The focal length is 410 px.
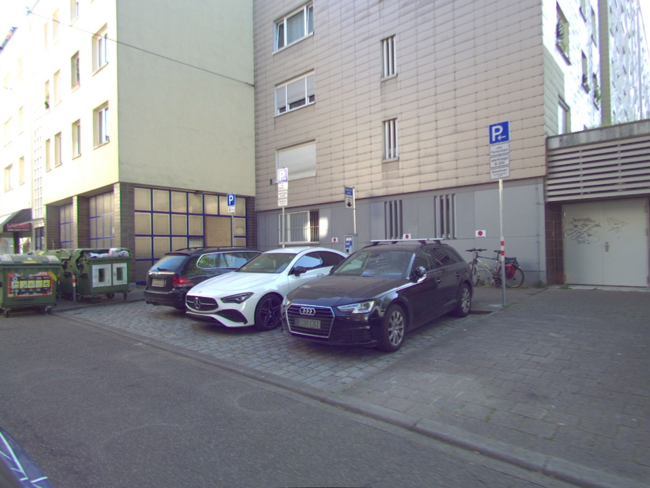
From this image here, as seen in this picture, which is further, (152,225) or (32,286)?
(152,225)

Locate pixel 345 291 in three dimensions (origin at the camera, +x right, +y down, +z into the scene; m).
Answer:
(0.28, 0.63, 5.50)

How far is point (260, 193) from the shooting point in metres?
18.3

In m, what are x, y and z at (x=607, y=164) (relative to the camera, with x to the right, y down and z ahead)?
(6.94, -1.89, 9.90)

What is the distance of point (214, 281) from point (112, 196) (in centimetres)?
1017

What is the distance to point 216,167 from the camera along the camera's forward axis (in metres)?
17.1

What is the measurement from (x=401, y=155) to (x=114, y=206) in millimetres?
10867

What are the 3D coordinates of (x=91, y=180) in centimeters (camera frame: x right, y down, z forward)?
(-907, -240, 1577)

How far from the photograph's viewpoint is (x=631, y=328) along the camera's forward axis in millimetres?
6010

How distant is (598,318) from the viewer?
677 cm

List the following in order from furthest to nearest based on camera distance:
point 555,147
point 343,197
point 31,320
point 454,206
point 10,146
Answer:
point 10,146 → point 343,197 → point 454,206 → point 555,147 → point 31,320

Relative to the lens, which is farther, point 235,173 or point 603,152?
point 235,173

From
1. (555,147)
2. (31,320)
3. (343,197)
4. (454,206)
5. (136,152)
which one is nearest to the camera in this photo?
(31,320)

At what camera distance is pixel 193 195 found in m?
16.6

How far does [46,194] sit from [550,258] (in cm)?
2149

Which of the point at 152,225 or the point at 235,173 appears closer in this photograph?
the point at 152,225

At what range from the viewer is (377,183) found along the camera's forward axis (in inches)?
554

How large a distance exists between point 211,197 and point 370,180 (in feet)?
23.2

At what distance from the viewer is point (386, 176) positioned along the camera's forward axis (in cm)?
1383

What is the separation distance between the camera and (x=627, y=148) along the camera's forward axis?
9.58 meters

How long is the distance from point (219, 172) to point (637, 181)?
46.8 ft

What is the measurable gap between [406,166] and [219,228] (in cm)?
1710

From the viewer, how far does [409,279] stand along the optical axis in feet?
19.9
